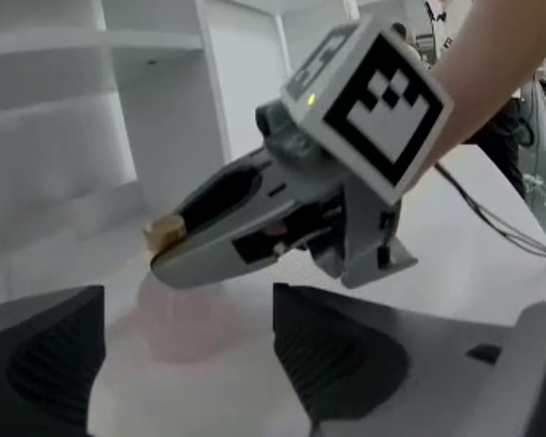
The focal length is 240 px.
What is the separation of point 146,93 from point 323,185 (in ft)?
0.970

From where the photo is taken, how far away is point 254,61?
67.9 cm

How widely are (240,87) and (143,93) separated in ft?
1.368

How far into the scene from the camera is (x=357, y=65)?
8.9 cm

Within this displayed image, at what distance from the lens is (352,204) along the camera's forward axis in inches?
5.26

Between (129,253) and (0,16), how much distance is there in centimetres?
42.2

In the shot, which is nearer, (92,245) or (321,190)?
(321,190)

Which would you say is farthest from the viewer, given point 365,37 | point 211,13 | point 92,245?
point 211,13

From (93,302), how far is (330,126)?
106 millimetres

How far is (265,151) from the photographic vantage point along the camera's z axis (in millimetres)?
180

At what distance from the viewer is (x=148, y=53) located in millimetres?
176

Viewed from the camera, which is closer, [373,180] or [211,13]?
[373,180]

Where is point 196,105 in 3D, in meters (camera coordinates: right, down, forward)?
(-0.081, -0.128, 0.245)

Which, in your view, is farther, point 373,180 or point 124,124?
point 124,124

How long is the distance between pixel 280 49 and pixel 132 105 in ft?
2.349

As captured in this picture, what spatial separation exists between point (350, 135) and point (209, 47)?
0.206 meters

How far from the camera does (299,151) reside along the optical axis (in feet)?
0.406

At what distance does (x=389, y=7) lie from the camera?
10.355ft

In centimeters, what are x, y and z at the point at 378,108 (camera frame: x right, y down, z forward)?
(4.6, -4.3, 9.7)

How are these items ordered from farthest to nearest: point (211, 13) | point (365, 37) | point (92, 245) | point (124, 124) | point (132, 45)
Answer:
1. point (211, 13)
2. point (124, 124)
3. point (92, 245)
4. point (132, 45)
5. point (365, 37)

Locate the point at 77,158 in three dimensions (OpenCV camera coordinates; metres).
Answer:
(-0.317, -0.092, 0.305)

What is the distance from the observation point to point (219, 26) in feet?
1.724

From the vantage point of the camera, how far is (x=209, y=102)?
0.766 ft
